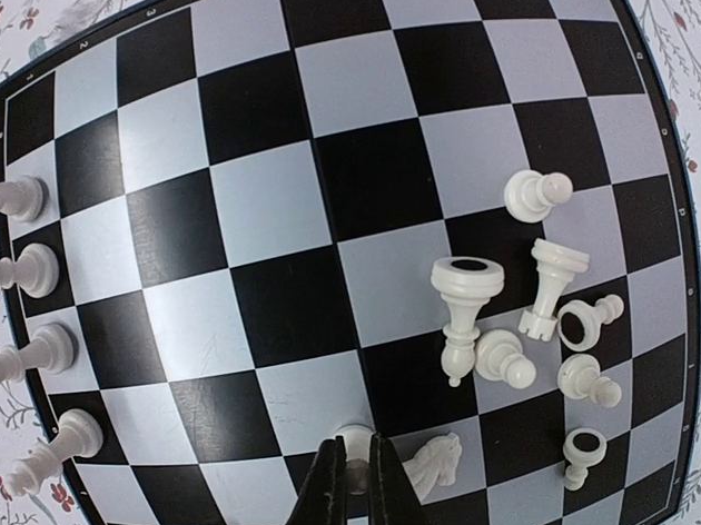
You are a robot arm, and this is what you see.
| the point at <163, 67> depth value | 0.106m |
| depth of the point at <506, 103> | 0.106m |
| the point at <614, 503> observed depth | 0.113m |
| the point at <512, 293>–the point at <47, 376> distance | 0.173m |
| sensor-to-point at <632, 487> distance | 0.112m |
| depth of the point at <47, 376> | 0.112m |
